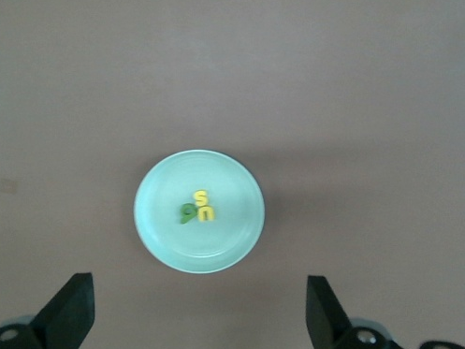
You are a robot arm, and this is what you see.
- Align with the blue plate @ (199, 207): left or right?
(a) left (b) right
- (a) left
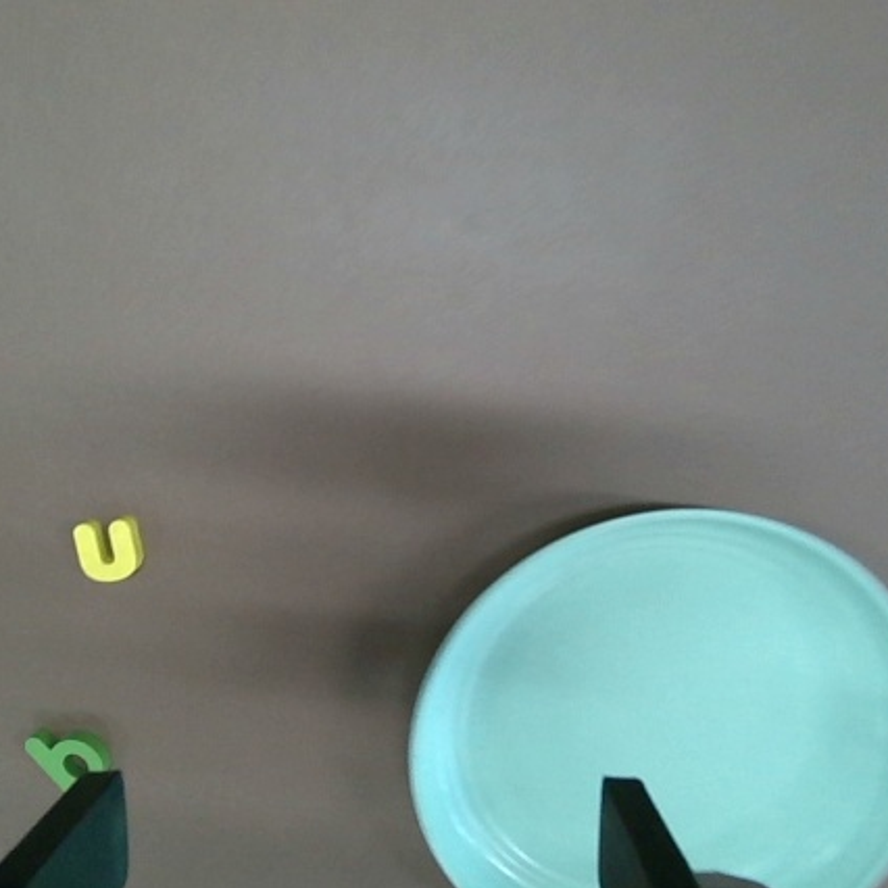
- Align with the blue plate @ (703, 655): left or right?
(a) left (b) right
- (b) right
